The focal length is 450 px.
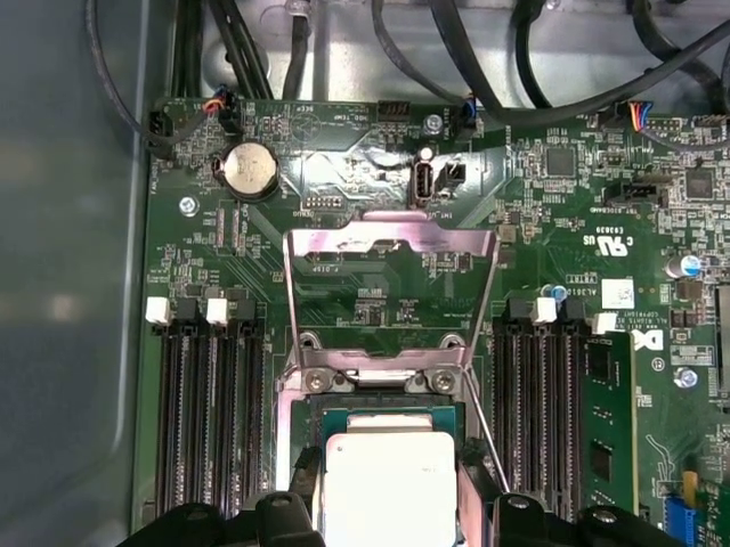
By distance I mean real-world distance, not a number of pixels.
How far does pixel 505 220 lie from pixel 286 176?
0.089 metres

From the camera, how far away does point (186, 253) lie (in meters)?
0.174

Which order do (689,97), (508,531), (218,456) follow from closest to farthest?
(508,531), (218,456), (689,97)

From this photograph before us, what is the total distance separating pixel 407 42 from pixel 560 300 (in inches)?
5.05

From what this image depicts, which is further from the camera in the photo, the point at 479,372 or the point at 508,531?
the point at 479,372

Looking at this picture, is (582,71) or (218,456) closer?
(218,456)

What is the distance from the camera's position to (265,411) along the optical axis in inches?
6.65

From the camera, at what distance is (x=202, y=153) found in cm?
17.7

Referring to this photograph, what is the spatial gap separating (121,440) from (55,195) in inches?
3.53

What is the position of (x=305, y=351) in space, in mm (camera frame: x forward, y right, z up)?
(170, -22, -27)

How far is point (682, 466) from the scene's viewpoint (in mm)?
175

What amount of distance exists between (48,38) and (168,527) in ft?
0.420

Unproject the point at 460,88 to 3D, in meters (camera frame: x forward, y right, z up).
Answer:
(0.197, 0.042, 0.084)

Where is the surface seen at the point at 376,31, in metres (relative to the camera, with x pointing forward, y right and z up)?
(0.130, 0.004, 0.072)

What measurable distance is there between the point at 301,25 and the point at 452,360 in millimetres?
157

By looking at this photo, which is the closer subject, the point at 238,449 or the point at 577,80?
the point at 238,449

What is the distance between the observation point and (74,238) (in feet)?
0.437

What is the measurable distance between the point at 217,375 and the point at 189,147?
0.089 m

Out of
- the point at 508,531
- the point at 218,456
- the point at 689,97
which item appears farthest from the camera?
the point at 689,97

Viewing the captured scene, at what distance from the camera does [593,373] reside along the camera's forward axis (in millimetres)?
162

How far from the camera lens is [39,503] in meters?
0.120

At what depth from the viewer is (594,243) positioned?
18.1 cm

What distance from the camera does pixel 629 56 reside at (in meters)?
0.202
